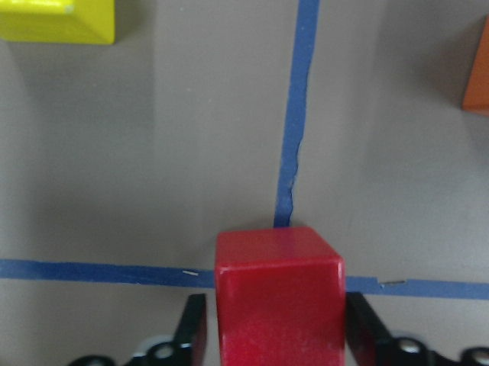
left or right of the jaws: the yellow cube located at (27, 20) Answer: left
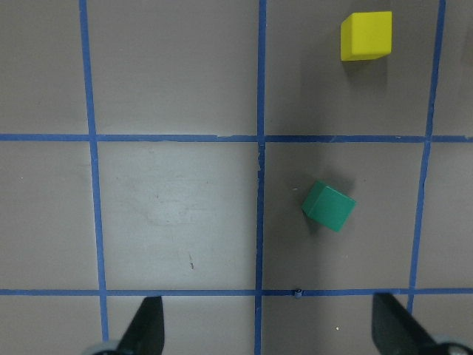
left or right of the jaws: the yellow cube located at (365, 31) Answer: right
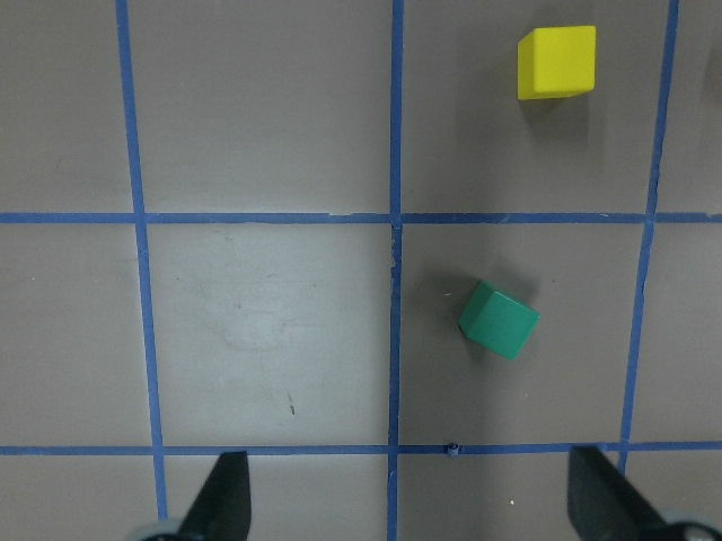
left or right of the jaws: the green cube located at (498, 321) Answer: right
